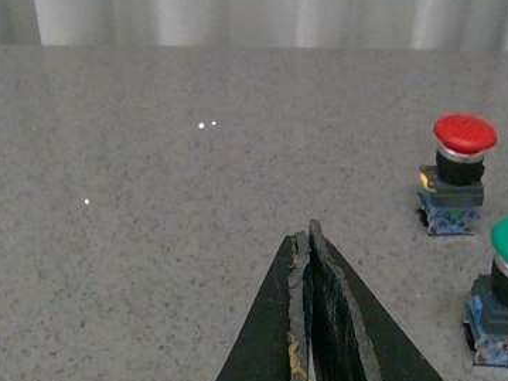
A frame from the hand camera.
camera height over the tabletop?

25.5 centimetres

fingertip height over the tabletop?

18.8 centimetres

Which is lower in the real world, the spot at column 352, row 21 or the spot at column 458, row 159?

the spot at column 352, row 21

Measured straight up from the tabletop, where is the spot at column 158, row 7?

4.7 centimetres

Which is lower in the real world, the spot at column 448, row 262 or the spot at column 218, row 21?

the spot at column 448, row 262

